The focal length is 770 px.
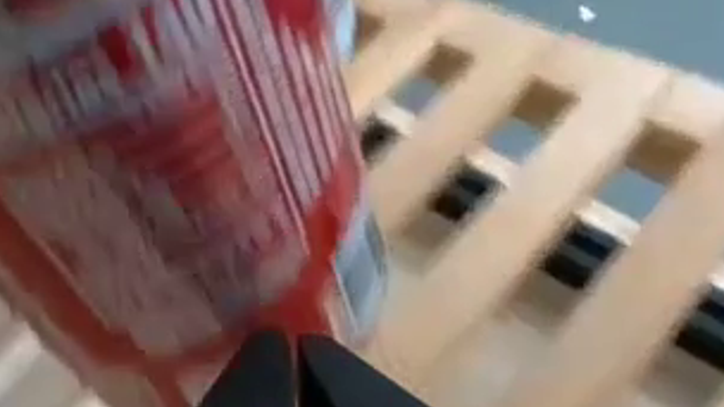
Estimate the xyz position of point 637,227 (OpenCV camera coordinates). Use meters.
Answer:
(0.053, 0.005, 0.161)

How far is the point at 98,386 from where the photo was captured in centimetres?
11.6

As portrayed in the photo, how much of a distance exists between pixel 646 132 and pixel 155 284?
11.9 centimetres

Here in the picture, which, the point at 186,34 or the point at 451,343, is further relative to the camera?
the point at 451,343

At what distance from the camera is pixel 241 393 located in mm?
80

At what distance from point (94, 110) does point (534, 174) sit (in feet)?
0.375

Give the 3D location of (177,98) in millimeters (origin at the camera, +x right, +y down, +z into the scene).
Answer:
(-19, -11, 76)

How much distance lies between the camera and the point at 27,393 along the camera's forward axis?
154 mm

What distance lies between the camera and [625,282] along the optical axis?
151 mm

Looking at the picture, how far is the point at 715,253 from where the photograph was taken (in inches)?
5.99

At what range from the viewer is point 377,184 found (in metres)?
0.174

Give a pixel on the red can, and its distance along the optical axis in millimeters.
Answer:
(32, 82), 67 millimeters

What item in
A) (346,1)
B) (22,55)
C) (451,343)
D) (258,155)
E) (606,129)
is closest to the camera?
(22,55)

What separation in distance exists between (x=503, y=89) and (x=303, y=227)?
0.097 m

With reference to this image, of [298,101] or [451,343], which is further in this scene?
[451,343]

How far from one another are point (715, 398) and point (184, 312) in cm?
9.4

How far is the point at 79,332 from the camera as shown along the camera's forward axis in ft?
0.330

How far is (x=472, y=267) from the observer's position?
0.157 metres
